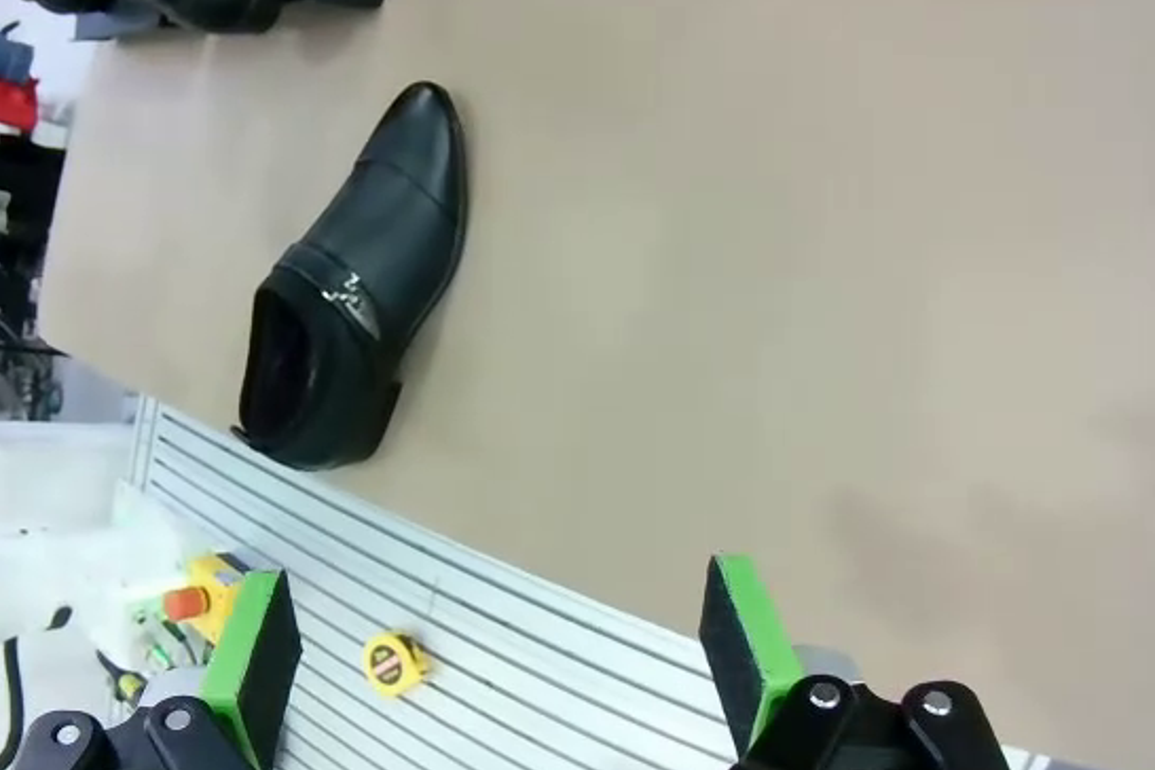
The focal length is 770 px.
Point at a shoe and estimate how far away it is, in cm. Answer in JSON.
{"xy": [347, 297], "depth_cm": 46.6}
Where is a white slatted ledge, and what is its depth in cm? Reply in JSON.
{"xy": [555, 694], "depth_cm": 60.2}
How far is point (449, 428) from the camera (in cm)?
50.8
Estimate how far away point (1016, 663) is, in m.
0.307
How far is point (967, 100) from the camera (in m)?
0.336
